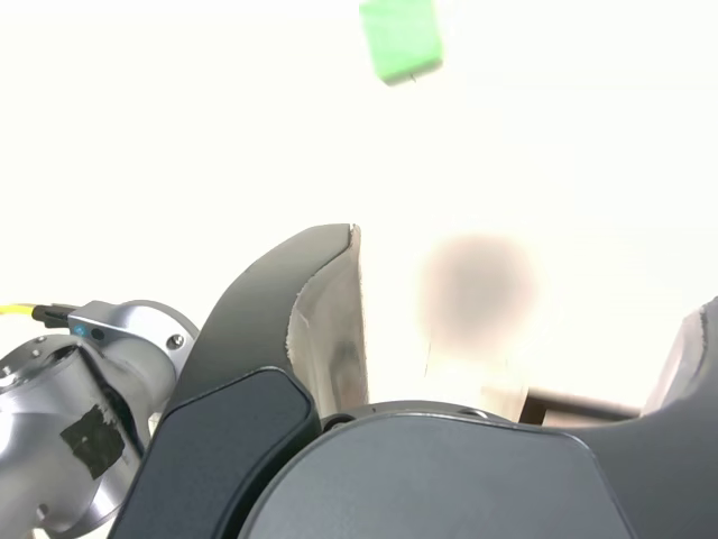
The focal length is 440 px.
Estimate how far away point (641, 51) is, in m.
0.248
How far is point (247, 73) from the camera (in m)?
0.286
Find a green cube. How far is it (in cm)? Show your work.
Pixel: (401, 42)
Endpoints: (368, 45), (438, 29)
Size in the image = √((438 - 368)² + (45 - 29)²) = 72 px
Physical size ≈ 4.1 cm
Distance = focal length · physical size / size in the image = 440 · 4.1 / 72 = 25.1 cm
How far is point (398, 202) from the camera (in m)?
0.301
